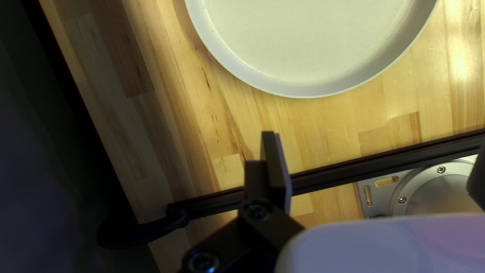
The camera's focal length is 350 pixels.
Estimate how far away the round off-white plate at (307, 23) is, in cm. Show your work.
Physical span ≈ 22.4 cm
Opposite edges: (196, 28), (422, 28)
Apparent span = 422 − 196 = 226 px
Depth = focal length × physical span / apparent span = 350 × 22.4 / 226 = 34.7 cm
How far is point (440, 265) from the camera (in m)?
0.068
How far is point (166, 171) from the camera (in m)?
0.432
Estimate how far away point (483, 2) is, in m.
0.351
